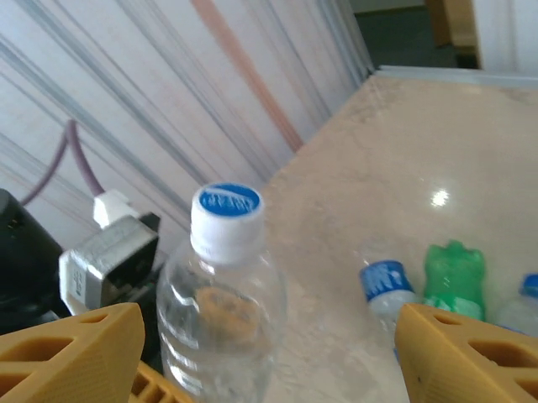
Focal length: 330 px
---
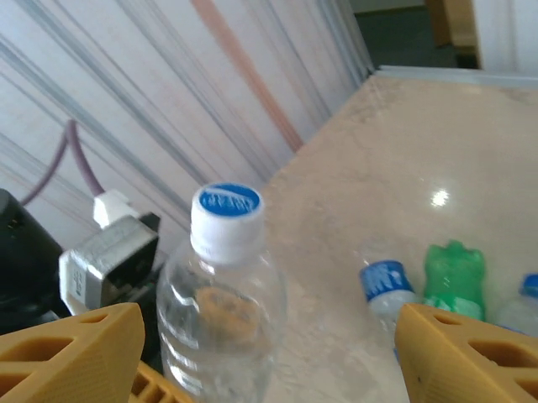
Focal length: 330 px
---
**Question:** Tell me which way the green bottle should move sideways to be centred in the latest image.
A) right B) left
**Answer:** B) left

